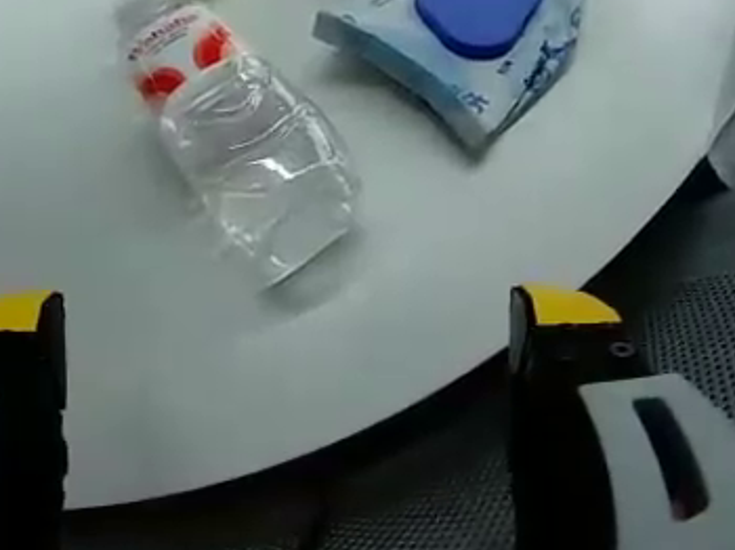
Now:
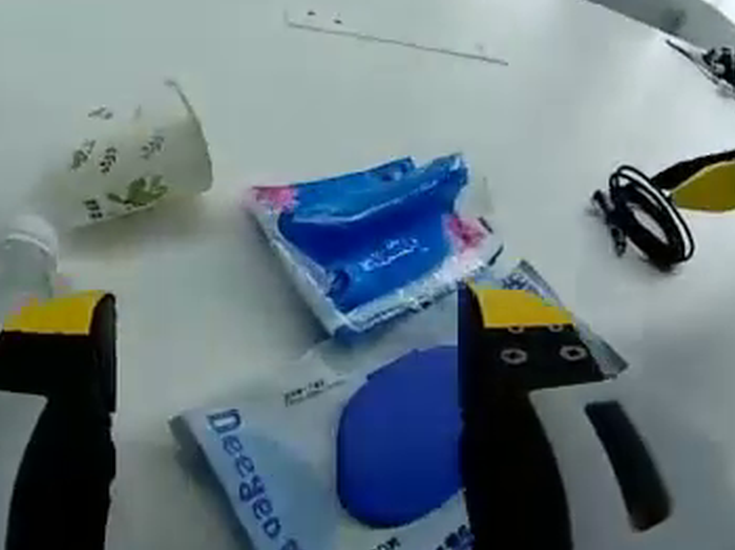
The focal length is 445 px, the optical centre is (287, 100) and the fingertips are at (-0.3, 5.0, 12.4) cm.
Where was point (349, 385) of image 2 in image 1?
out of view
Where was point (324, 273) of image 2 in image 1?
out of view
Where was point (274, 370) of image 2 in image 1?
[355, 1]
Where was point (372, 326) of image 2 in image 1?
out of view
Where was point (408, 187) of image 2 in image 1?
out of view
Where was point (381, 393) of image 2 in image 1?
out of view
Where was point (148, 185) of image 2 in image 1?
out of view
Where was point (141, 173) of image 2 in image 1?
out of view
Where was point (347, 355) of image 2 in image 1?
out of view
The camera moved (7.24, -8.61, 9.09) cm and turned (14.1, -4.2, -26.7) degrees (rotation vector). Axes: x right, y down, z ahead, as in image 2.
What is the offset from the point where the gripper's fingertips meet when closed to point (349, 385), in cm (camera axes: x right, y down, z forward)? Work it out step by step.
In image 1: out of view, so can't triangulate
Depth by eye ≈ 16.5 cm
Right of the camera ≈ 2.7 cm
Down from the camera ≈ 12.5 cm
Offset = (right, down, depth) - fingertips = (2.7, 12.5, 16.5) - (-0.3, 5.0, 12.4) = (3.0, 7.5, 4.1) cm
Between the fingers? no
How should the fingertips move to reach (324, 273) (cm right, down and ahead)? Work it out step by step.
In image 1: out of view, so can't triangulate
Depth by eye ≈ 19.4 cm
Right of the camera ≈ 1.7 cm
Down from the camera ≈ 8.0 cm
Offset = (right, down, depth) - fingertips = (1.7, 8.0, 19.4) - (-0.3, 5.0, 12.4) = (2.0, 3.0, 7.0) cm
Between the fingers? no
